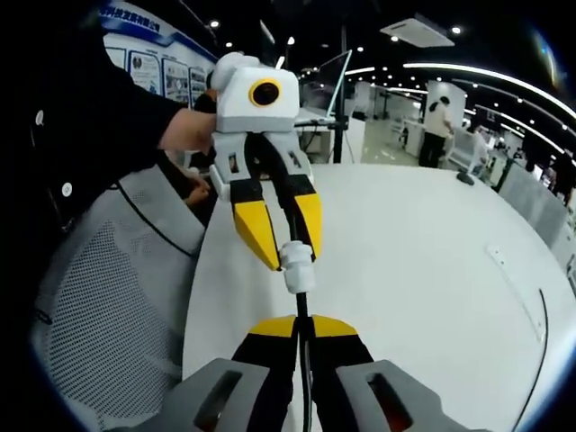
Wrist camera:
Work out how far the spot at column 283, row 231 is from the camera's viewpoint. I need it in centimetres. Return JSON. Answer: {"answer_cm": 32.7}
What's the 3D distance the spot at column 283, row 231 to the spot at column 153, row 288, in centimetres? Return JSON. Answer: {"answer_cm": 22.6}
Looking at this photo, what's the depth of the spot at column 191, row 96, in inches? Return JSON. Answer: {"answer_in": 93.2}
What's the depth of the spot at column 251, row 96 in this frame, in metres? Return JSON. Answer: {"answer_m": 0.131}
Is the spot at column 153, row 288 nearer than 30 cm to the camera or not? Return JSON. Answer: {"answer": true}
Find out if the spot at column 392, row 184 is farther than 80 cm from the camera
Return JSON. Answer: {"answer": false}
